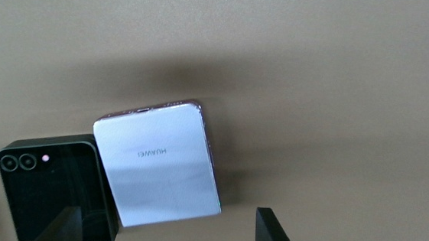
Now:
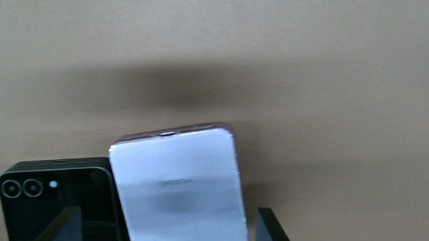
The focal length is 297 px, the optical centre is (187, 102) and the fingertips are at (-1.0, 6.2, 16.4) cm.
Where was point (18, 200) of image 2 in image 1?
[16, 172]
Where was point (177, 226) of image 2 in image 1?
[155, 192]
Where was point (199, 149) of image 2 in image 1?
[171, 123]
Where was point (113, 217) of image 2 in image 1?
[100, 186]
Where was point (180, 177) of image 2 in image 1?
[156, 148]
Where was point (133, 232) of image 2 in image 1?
[117, 198]
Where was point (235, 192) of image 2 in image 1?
[205, 159]
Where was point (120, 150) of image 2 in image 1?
[102, 125]
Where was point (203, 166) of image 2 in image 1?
[176, 137]
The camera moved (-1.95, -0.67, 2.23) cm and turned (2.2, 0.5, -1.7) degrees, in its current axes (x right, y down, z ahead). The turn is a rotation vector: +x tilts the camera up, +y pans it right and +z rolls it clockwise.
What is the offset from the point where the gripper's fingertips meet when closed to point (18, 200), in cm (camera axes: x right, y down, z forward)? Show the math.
Match in image 1: (16, 172)
Lens distortion: small
With the camera's turn undone = (16, 172) rotated by (-2.2, -0.5, 1.7) degrees = (9, 179)
Disparity in y = 179 - 200 = -21 px
Pixels from centre = 179 - 102 = 77 px
Depth = (focal length * move down - pixels from centre * move ahead) / disparity = (297 * (-0.67) - 77 * 2.23) / (-21) = (-198.99 - 171.71) / (-21) = -370.7 / (-21) = 17.7 cm
Right of the camera = (x - centre x) * depth / focal length = (18 - 187) * 17.7 / 297 = -10.1 cm
Down from the camera = (y - centre y) * depth / focal length = (200 - 102) * 17.7 / 297 = 5.8 cm
From the fingertips = (right, down, depth) - fingertips = (-10.1, 5.8, 17.7) - (-1.0, 6.2, 16.4) = (-9.1, -0.4, 1.3) cm
Between the fingers? no
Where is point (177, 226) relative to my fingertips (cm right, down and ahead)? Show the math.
Match in image 1: (155, 192)
Lens distortion: small
With the camera's turn undone = (155, 192) rotated by (-2.2, -0.5, 1.7) degrees = (149, 204)
Disparity in x = 149 - 177 = -28 px
Pixels from centre = 149 - 187 = -38 px
Depth = (focal length * move right - pixels from centre * move ahead) / disparity = (297 * (-1.95) - (-38) * 2.23) / (-28) = (-579.15 - (-84.74)) / (-28) = -494.41 / (-28) = 17.7 cm
Right of the camera = (x - centre x) * depth / focal length = (177 - 187) * 17.7 / 297 = -0.6 cm
Down from the camera = (y - centre y) * depth / focal length = (226 - 102) * 17.7 / 297 = 7.4 cm
From the fingertips = (right, down, depth) - fingertips = (-0.6, 7.4, 17.7) - (-1.0, 6.2, 16.4) = (0.4, 1.2, 1.3) cm
Between the fingers? maybe
